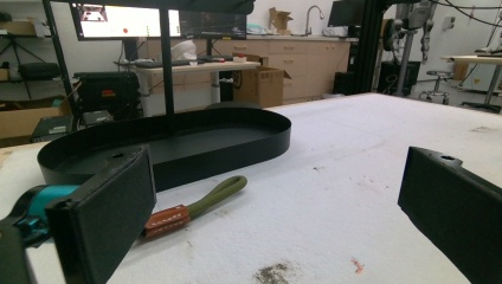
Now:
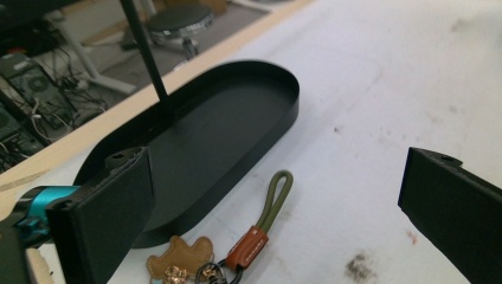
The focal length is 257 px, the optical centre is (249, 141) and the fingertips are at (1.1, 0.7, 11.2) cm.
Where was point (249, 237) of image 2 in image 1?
[170, 210]
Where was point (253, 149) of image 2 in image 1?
[220, 152]
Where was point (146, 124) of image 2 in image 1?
[147, 132]
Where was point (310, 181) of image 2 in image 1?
[266, 195]
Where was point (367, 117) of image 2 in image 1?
[353, 167]
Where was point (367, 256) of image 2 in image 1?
[291, 268]
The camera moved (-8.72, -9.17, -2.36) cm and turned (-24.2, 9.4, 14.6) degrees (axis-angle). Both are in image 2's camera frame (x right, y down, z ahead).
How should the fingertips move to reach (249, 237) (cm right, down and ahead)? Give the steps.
Match in image 1: (170, 210)
Lens distortion: small
Without the rotation = (170, 210) rotated by (24.2, -9.4, -14.6) degrees = (132, 125)
Disparity in x = 132 - 249 = -117 px
Pixels from centre = 132 - 249 = -117 px
Depth = (focal length * move right - pixels from centre * move ahead) / disparity = (257 * (-8.72) - (-117) * (-2.36)) / (-117) = (-2241.04 - 276.12) / (-117) = -2517.16 / (-117) = 21.5 cm
Right of the camera = (x - centre x) * depth / focal length = (249 - 249) * 21.5 / 257 = 0.0 cm
Down from the camera = (y - centre y) * depth / focal length = (237 - 141) * 21.5 / 257 = 8.0 cm
Offset = (right, down, depth) - fingertips = (0.0, 8.0, 21.5) - (1.1, 0.7, 11.2) = (-1.1, 7.3, 10.3) cm
Between the fingers? no
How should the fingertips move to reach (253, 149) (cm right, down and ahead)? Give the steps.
Match in image 1: (220, 152)
Lens distortion: small
Without the rotation = (220, 152) rotated by (24.2, -9.4, -14.6) degrees = (162, 52)
Disparity in y = 52 - 149 = -97 px
Pixels from centre = 52 - 141 = -89 px
Depth = (focal length * move down - pixels from centre * move ahead) / disparity = (257 * (-9.17) - (-89) * (-2.36)) / (-97) = (-2356.69 - 210.04) / (-97) = -2566.73 / (-97) = 26.5 cm
Right of the camera = (x - centre x) * depth / focal length = (253 - 249) * 26.5 / 257 = 0.4 cm
Down from the camera = (y - centre y) * depth / focal length = (149 - 141) * 26.5 / 257 = 0.8 cm
Offset = (right, down, depth) - fingertips = (0.4, 0.8, 26.5) - (1.1, 0.7, 11.2) = (-0.7, 0.1, 15.3) cm
Between the fingers? no
